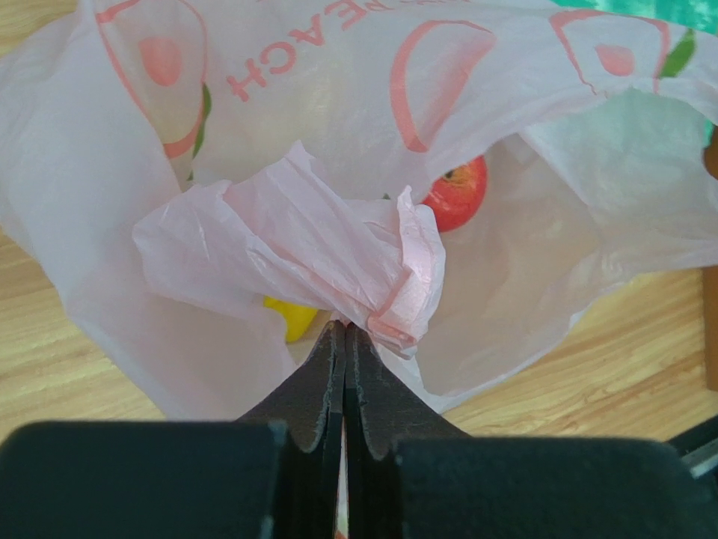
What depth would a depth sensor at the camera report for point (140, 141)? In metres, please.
0.232 meters

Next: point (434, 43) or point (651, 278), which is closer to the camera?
Point (434, 43)

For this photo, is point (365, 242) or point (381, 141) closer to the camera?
Point (365, 242)

